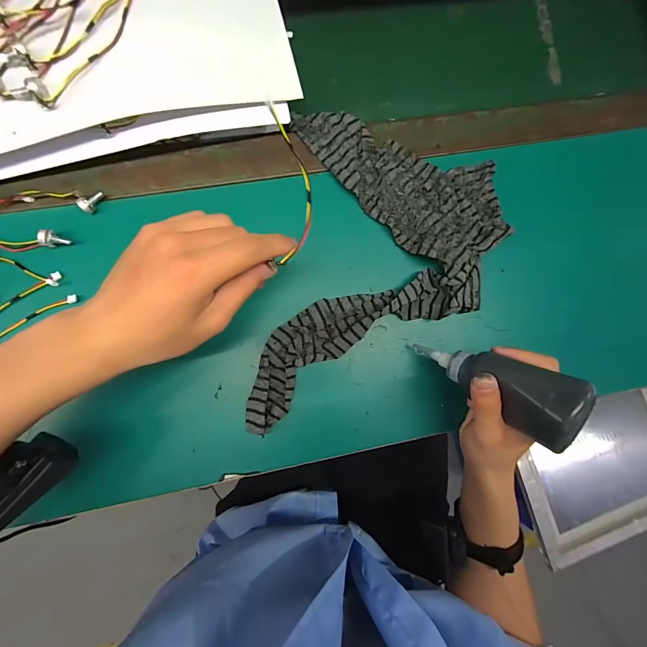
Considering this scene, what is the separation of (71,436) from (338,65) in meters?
0.509

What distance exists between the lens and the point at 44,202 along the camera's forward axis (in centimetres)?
34.1

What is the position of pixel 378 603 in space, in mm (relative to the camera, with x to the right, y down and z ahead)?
(48, 245, 291)

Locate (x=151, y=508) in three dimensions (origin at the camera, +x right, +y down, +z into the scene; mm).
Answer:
(-511, 549, 988)

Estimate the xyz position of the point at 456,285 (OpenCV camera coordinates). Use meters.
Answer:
(0.138, -0.039, 0.344)

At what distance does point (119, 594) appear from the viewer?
0.879 meters

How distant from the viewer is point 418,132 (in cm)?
38.0

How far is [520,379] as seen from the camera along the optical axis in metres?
0.260

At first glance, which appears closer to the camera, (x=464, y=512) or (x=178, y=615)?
(x=178, y=615)

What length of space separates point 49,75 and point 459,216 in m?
0.403

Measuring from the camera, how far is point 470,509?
1.145 ft

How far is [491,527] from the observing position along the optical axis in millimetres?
332

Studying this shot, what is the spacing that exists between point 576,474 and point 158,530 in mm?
1128

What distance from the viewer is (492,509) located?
325mm

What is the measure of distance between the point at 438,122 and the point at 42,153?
1.338ft

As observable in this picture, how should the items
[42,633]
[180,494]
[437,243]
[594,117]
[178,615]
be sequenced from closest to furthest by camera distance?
[178,615], [437,243], [594,117], [42,633], [180,494]

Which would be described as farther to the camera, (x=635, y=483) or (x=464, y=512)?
(x=635, y=483)

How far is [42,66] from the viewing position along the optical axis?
11.34 inches

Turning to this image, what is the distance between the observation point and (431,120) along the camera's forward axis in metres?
0.383

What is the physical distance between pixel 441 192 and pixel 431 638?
1.314ft

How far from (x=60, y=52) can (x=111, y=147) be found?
3.05 inches

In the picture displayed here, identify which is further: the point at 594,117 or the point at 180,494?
the point at 180,494

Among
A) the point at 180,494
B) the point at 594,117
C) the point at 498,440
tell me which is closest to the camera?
the point at 498,440
